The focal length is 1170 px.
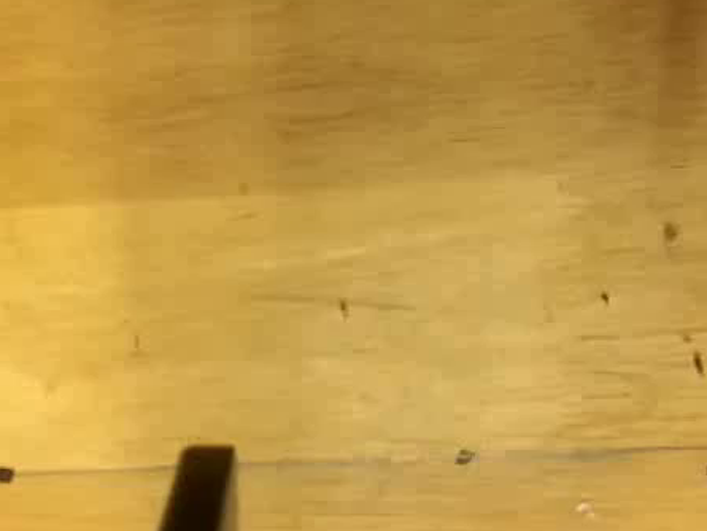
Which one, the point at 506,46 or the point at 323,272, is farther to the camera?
the point at 323,272

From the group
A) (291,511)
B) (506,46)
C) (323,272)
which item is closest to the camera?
(506,46)

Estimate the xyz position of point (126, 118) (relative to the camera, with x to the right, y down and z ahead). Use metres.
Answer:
(-0.055, -0.036, 0.285)

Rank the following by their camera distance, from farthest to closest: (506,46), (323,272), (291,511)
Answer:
(291,511), (323,272), (506,46)

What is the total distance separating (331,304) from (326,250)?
0.048 ft

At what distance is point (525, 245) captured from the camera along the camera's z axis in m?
0.292

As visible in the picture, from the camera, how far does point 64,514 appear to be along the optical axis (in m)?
0.325

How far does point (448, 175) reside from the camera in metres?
0.286

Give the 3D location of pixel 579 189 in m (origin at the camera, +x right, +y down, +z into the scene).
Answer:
(0.055, -0.018, 0.286)

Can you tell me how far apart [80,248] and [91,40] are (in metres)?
0.053

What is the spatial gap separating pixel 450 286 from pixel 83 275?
94mm

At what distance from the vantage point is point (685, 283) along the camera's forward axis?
293mm

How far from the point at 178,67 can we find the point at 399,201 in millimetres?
62

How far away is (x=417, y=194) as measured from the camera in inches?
11.36

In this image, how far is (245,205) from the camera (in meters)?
0.292

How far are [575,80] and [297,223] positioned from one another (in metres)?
0.075

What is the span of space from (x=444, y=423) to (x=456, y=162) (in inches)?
2.81

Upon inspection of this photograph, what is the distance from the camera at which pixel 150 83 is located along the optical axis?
0.282 meters

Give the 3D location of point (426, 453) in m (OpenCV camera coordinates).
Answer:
(0.020, 0.051, 0.313)

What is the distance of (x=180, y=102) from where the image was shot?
11.15 inches

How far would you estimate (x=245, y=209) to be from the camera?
29.2 cm

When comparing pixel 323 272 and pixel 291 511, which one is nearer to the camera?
pixel 323 272

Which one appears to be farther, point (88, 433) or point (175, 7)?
point (88, 433)
